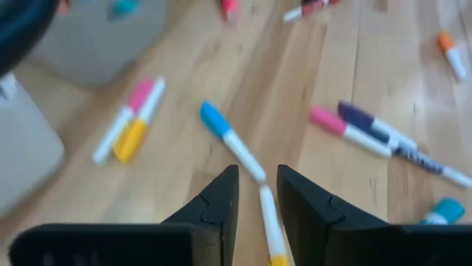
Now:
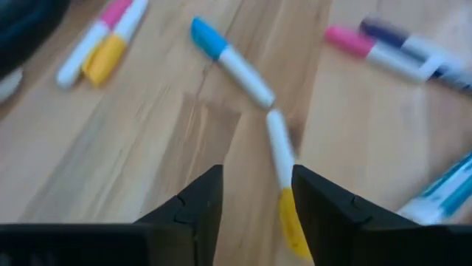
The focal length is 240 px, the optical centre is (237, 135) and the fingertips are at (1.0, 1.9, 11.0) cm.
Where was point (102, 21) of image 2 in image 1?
[128, 107]
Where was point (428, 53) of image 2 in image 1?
[390, 134]
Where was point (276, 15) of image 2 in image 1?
[269, 98]
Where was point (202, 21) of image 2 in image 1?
[209, 104]
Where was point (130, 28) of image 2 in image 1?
[150, 112]
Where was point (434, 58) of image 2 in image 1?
[392, 137]
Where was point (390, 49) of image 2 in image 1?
[361, 129]
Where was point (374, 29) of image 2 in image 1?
[348, 112]
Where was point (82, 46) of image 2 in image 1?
[112, 129]
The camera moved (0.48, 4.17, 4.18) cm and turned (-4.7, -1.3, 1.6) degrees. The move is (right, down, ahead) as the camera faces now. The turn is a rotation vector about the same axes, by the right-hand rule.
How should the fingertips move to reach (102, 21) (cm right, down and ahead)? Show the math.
Match in image 1: (128, 107)
Lens distortion: small
With the camera's turn undone = (128, 107) rotated by (4.7, 1.3, -1.6) degrees = (132, 90)
Shift in y = 90 - 21 = 69 px
Pixels from centre = 90 - 135 = -45 px
Depth = (focal length * move down - pixels from centre * move ahead) / shift = (240 * 4.17 - (-45) * 4.18) / 69 = (1000.8 - (-188.1)) / 69 = 1188.9 / 69 = 17.2 cm
Right of the camera ≈ -9.9 cm
Down from the camera ≈ -8.3 cm
From the fingertips = (right, down, depth) - fingertips = (-9.9, -8.3, 17.2) - (1.0, 1.9, 11.0) = (-10.9, -10.2, 6.2) cm
Would closing now pinch that exact spot? no
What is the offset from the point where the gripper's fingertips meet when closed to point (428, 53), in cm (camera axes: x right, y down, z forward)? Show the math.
Match in image 1: (390, 134)
Lens distortion: small
With the camera's turn undone = (390, 134) rotated by (4.7, 1.3, -1.6) degrees = (398, 110)
Shift in y = 110 - 53 = 57 px
Pixels from centre = 110 - 135 = -25 px
Depth = (focal length * move down - pixels from centre * move ahead) / shift = (240 * 4.17 - (-25) * 4.18) / 57 = (1000.8 - (-104.5)) / 57 = 1105.3 / 57 = 19.4 cm
Right of the camera ≈ 15.7 cm
Down from the camera ≈ -6.7 cm
From the fingertips = (right, down, depth) - fingertips = (15.7, -6.7, 19.4) - (1.0, 1.9, 11.0) = (14.7, -8.6, 8.4) cm
Would closing now pinch that exact spot? no
